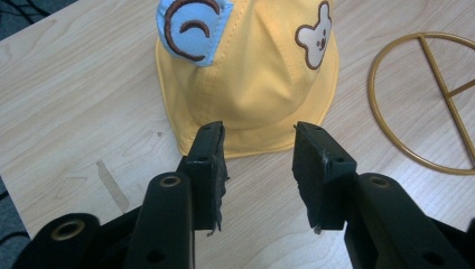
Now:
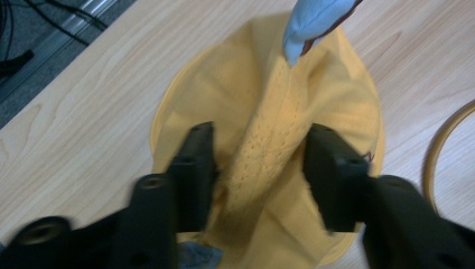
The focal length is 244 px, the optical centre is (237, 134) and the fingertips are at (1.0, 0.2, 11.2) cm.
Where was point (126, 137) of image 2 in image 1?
[131, 48]
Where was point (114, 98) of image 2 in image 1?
[127, 19]
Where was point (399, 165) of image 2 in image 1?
[350, 78]
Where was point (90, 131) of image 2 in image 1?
[99, 42]
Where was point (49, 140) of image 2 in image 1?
[58, 47]
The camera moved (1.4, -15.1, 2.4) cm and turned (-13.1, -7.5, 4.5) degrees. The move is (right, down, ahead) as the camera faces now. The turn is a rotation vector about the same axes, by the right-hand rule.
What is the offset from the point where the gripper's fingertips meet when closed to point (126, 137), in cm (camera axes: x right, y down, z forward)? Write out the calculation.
Same point in image 1: (131, 48)
Lens distortion: small
Corrected for the turn = (131, 48) rotated by (13.1, 7.5, -4.5) degrees = (149, -7)
Parallax in y = -7 - 137 = -144 px
Pixels from centre = -7 - 134 = -141 px
Depth = (focal length × move down - pixels from centre × move ahead) / parallax = (244 × (-15.1) - (-141) × 2.4) / (-144) = (-3684.4 - (-338.4)) / (-144) = -3346 / (-144) = 23.2 cm
Right of the camera ≈ -10.7 cm
Down from the camera ≈ 0.2 cm
Offset = (right, down, depth) - fingertips = (-10.7, 0.2, 23.2) - (1.0, 0.2, 11.2) = (-11.7, 0.0, 12.0) cm
Between the fingers? no
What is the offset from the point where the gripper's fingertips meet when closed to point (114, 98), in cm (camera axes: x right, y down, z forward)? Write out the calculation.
Same point in image 1: (127, 19)
Lens distortion: small
Corrected for the turn = (127, 19) rotated by (13.1, 7.5, -4.5) degrees = (140, -40)
Parallax in y = -40 - 98 = -138 px
Pixels from centre = -40 - 134 = -174 px
Depth = (focal length × move down - pixels from centre × move ahead) / parallax = (244 × (-15.1) - (-174) × 2.4) / (-138) = (-3684.4 - (-417.6)) / (-138) = -3266.8 / (-138) = 23.7 cm
Right of the camera ≈ -12.1 cm
Down from the camera ≈ -3.6 cm
Offset = (right, down, depth) - fingertips = (-12.1, -3.6, 23.7) - (1.0, 0.2, 11.2) = (-13.1, -3.8, 12.5) cm
Between the fingers? no
